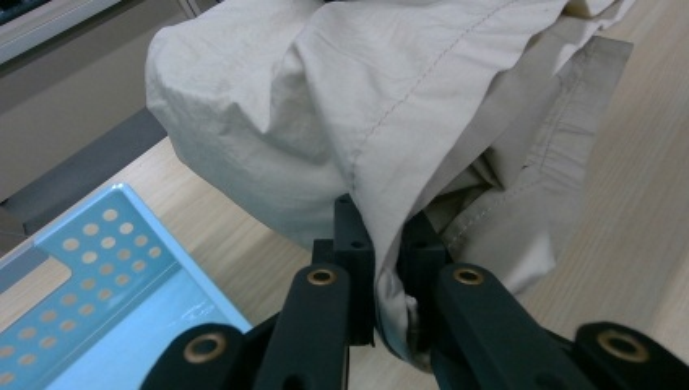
<question>ok so the counter located at x=642, y=202 and the point at x=60, y=325, which one is further away from the camera in this shot
Answer in a sentence.</question>
<answer>Of the counter located at x=642, y=202 and the point at x=60, y=325, the camera is farther from the point at x=60, y=325.</answer>
<question>Of the two, the blue perforated basket located at x=90, y=275 and the point at x=160, y=190, which is closest to the camera? Answer in a sentence.</question>
<answer>Checking the blue perforated basket located at x=90, y=275 against the point at x=160, y=190, the one with less depth is the blue perforated basket located at x=90, y=275.</answer>
<question>Give me the range from the camera to the point at x=309, y=303. Answer in a sentence.</question>
<answer>From the viewpoint of this photo, the point at x=309, y=303 is 0.063 m away.</answer>
<question>Can you tell how far the point at x=233, y=259 is from the camera? Answer in a sentence.</question>
<answer>From the viewpoint of this photo, the point at x=233, y=259 is 0.281 m away.</answer>
<question>Check if the point at x=314, y=320 is closer to camera than the point at x=231, y=291. Answer yes or no.</question>
<answer>yes</answer>
<question>Compute the depth of the point at x=346, y=85 in camera coordinates. Answer in a sentence.</question>
<answer>In this image, the depth of the point at x=346, y=85 is roughly 0.096 m.</answer>
